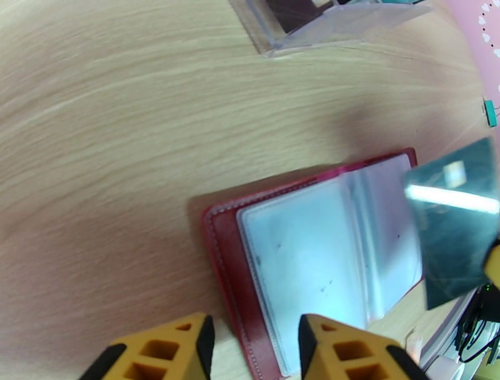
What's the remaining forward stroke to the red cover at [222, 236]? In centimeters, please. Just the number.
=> 2.8
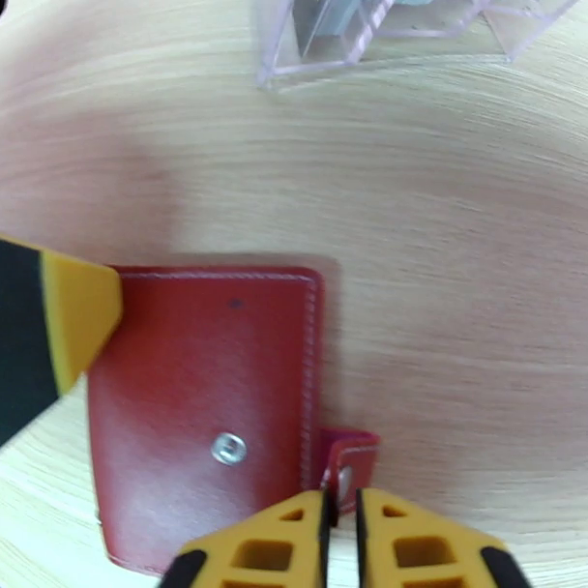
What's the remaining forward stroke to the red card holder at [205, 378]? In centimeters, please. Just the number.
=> 3.3
